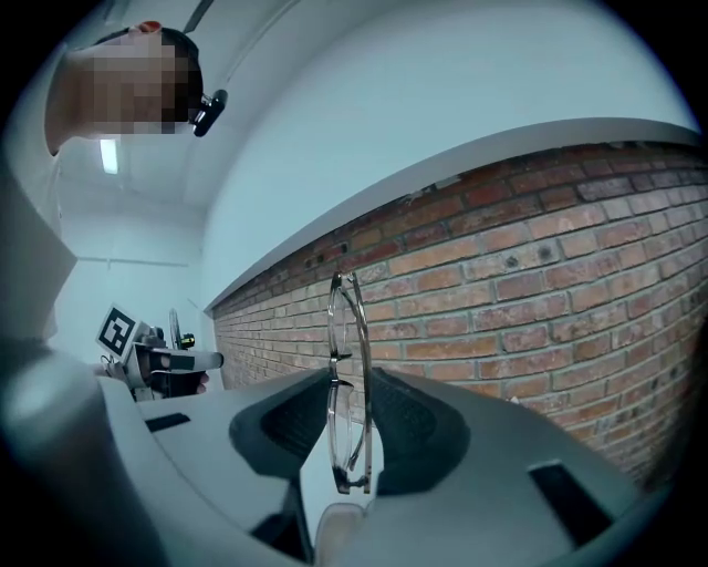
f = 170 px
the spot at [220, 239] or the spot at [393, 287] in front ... the spot at [393, 287]
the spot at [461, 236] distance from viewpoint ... 0.35 metres
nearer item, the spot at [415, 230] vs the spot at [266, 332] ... the spot at [415, 230]
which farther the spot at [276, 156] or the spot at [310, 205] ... the spot at [276, 156]
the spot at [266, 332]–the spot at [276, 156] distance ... 0.93 metres
